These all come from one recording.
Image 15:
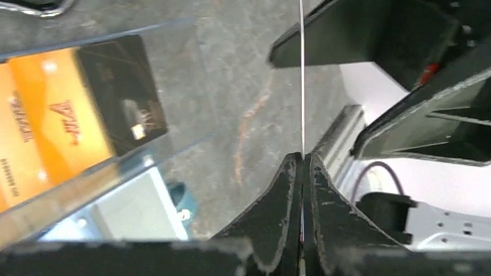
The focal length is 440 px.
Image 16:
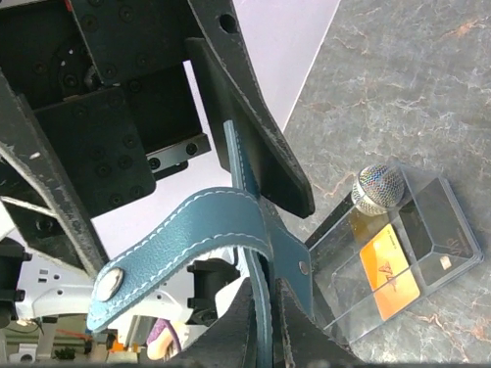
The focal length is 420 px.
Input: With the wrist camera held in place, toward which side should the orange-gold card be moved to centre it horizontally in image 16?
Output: left
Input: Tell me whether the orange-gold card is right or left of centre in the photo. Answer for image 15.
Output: left
